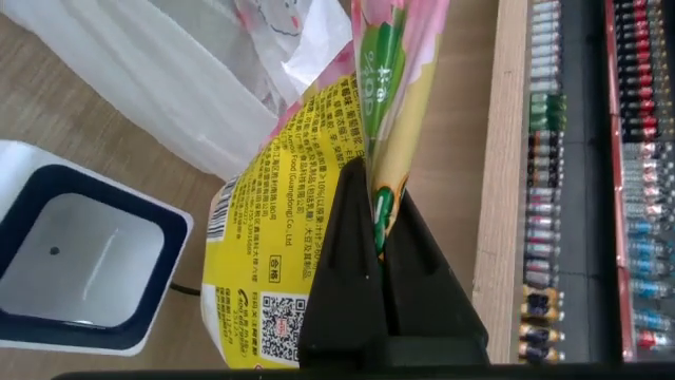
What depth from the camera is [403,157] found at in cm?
9.3

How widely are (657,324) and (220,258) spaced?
1.936 metres

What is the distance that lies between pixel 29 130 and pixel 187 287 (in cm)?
17.2

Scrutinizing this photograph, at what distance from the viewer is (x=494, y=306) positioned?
227 mm

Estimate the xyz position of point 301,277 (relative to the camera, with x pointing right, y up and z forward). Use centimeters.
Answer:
(-1.2, -3.2, 12.2)

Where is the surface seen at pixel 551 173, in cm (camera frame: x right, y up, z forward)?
(120.7, 7.7, 192.8)

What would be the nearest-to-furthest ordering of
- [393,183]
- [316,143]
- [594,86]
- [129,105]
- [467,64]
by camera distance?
[393,183] → [316,143] → [129,105] → [467,64] → [594,86]

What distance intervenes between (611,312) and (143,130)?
197.6cm

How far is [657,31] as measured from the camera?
1.836 metres

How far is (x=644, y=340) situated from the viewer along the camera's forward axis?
141.0 centimetres

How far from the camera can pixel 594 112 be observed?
191.0 centimetres

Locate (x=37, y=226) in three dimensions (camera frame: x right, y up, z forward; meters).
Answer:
(-0.158, -0.021, 0.181)

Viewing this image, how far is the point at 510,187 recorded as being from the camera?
0.256 m

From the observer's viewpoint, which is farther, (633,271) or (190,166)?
(633,271)

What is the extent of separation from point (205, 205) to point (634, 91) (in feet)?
7.464

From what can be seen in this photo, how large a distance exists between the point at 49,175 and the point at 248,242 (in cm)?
12.7

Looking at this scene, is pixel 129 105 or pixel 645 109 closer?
pixel 129 105

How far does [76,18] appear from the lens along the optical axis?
0.205m

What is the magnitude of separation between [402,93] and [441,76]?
0.435 meters

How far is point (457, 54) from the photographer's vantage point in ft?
1.594

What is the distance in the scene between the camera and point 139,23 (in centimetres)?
20.1

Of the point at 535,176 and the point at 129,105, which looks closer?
the point at 129,105

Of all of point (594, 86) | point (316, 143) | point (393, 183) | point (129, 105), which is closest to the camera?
point (393, 183)
